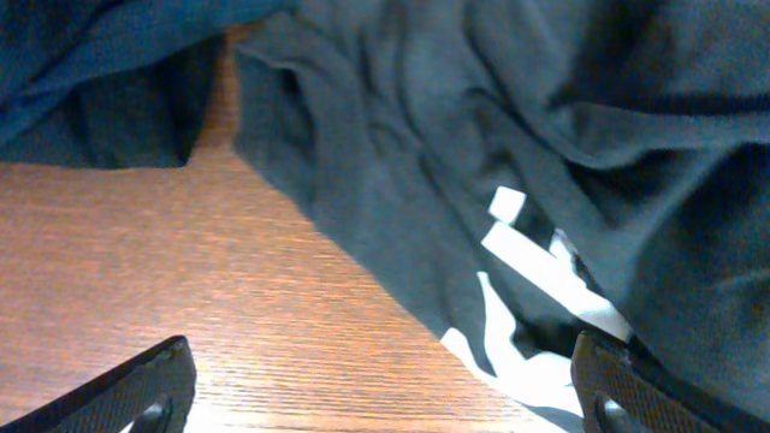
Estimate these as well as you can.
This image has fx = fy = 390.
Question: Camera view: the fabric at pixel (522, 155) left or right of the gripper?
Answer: right

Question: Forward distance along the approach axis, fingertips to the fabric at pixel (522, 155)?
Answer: 0.09 meters

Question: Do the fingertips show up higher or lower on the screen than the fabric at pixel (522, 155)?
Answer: lower

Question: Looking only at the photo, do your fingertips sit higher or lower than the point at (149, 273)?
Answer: lower

